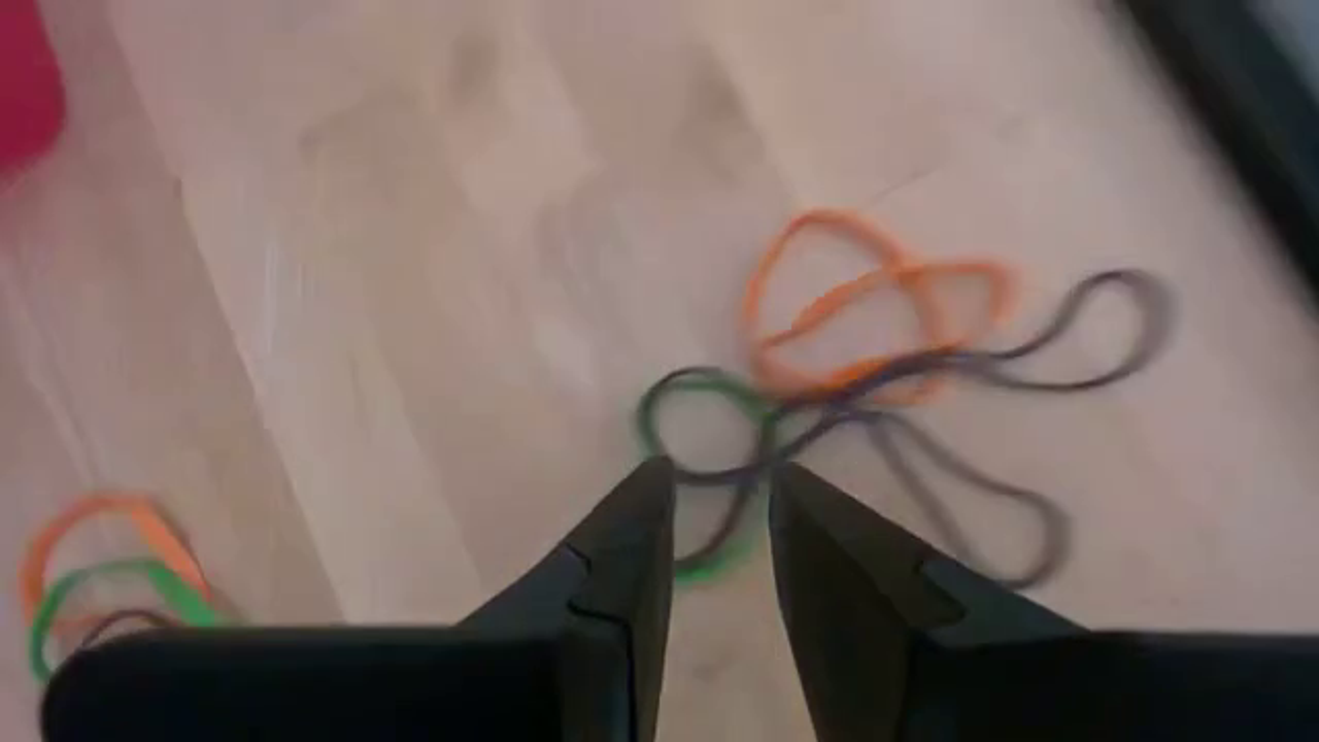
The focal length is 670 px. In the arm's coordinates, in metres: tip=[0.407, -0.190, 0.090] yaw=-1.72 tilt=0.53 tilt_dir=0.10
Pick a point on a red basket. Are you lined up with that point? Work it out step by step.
Red basket: pixel (34, 141)
Spot straight below the gripper: (747, 485)
Offset right in the picture ≈ -0.250 m
Offset up in the picture ≈ 0.120 m
Picture right, in the arm's axes = (cos(yaw), sin(yaw)) = (cos(-1.72), sin(-1.72)) = (-0.149, -0.989)
Picture up, in the arm's axes = (-sin(yaw), cos(yaw)) = (0.989, -0.149)
Move = offset right · picture right + offset up · picture up = -0.250 · (-0.149, -0.989) + 0.120 · (0.989, -0.149) = (0.156, 0.229) m
New position = tip + move = (0.407, -0.190) + (0.156, 0.229) = (0.563, 0.039) m
Length of the move = √(0.156² + 0.229²) = 0.277 m
Lined up (within 0.02 m)? 0.277 ≥ 0.02, so no
